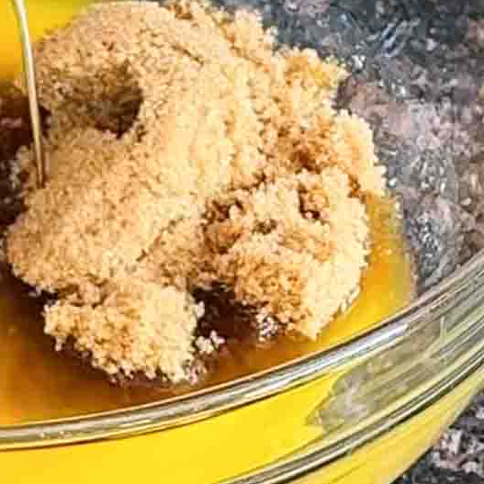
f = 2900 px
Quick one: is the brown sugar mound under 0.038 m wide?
No.
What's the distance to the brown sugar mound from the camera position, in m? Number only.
0.616
